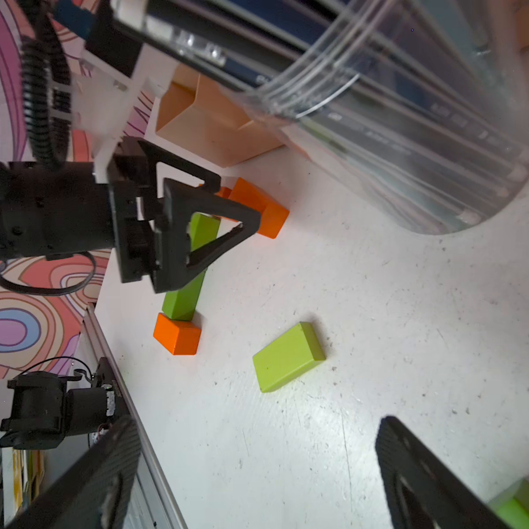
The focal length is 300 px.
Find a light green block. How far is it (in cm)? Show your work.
Location: (294, 353)
Edges: (275, 340), (297, 376)
Span in pixels = sqrt((297 - 275)^2 + (376 - 340)^2) = 42 px
Physical span: about 3.2 cm
Distance = focal length * physical span / span in pixels = 300 * 3.2 / 42 = 22.9 cm
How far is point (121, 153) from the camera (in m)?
0.206
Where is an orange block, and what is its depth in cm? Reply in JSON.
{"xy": [176, 335], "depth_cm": 33.2}
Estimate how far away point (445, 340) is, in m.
0.170
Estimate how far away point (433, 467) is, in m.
0.071
